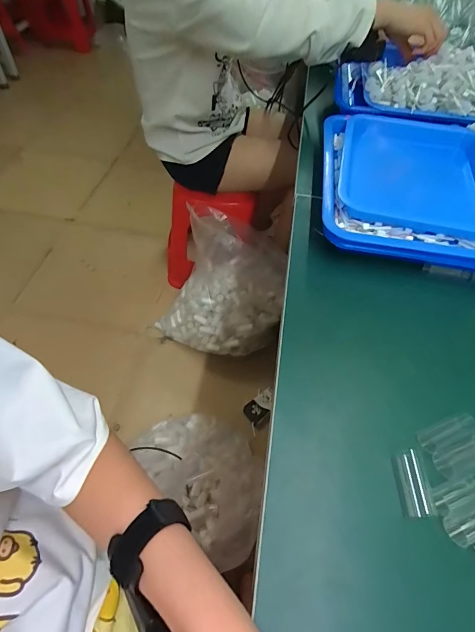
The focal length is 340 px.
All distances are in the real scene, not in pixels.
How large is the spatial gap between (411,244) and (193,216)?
27.25 inches

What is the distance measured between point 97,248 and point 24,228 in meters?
0.39

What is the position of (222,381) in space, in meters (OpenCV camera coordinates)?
(-0.050, 0.215, 1.127)

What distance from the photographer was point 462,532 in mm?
263

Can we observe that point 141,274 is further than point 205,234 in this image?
Yes

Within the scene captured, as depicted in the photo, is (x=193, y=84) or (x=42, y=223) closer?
(x=193, y=84)

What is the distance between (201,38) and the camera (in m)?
0.67

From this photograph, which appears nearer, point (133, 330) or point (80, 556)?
point (80, 556)

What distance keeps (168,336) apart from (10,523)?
0.88 metres

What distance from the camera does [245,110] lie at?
40.30 inches

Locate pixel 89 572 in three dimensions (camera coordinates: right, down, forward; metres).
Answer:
(-0.152, 0.265, 0.352)

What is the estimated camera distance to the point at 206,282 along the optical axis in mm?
1049

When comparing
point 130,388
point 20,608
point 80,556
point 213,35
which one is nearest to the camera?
point 20,608

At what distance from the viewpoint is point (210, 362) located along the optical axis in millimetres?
1163

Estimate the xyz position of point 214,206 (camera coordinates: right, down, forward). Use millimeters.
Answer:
(-74, -349, 1090)

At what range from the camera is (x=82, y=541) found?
0.36 metres

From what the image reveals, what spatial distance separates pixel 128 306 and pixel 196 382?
417 mm

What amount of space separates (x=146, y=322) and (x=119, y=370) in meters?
0.20

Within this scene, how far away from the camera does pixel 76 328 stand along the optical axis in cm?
127.5

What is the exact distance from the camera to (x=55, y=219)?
1.54m

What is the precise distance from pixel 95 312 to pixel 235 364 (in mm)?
591

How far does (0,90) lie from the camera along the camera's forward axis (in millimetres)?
1986

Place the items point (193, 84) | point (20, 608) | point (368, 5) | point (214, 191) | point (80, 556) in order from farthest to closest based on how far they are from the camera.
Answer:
point (214, 191) → point (193, 84) → point (368, 5) → point (80, 556) → point (20, 608)
